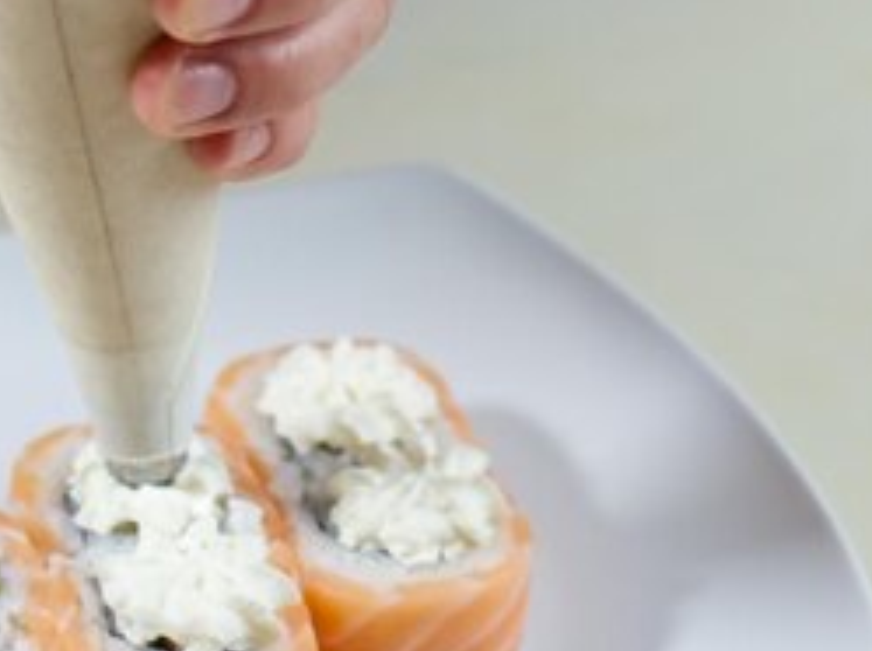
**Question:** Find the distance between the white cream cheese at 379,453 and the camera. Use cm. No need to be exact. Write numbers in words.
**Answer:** Seventy-four centimetres

